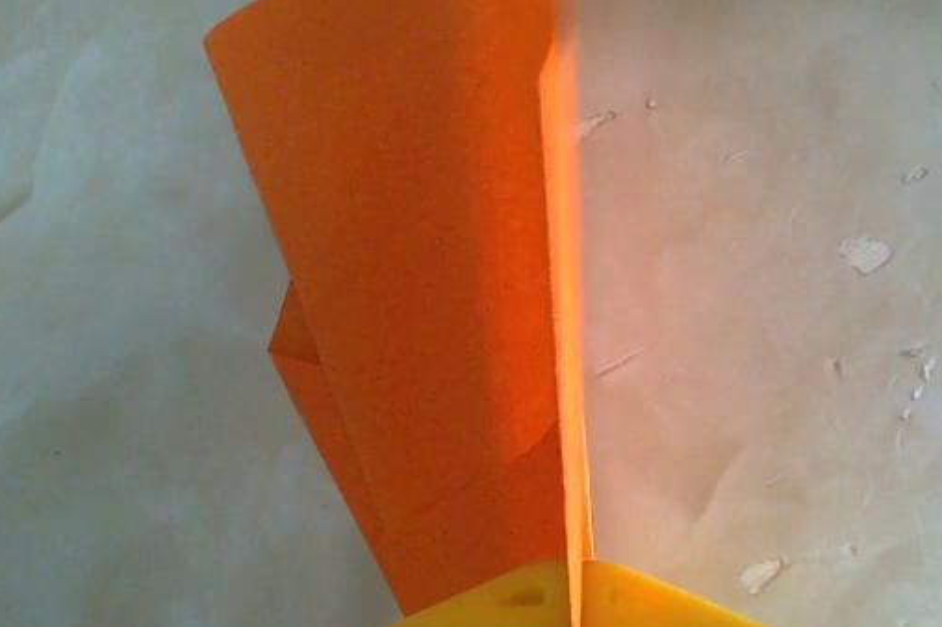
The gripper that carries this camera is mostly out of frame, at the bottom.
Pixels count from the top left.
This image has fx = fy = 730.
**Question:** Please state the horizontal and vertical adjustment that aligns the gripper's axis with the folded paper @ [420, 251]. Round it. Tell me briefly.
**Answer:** You'd move 3 cm left and 3 cm up.

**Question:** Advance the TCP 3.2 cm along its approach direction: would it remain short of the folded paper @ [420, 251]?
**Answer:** yes

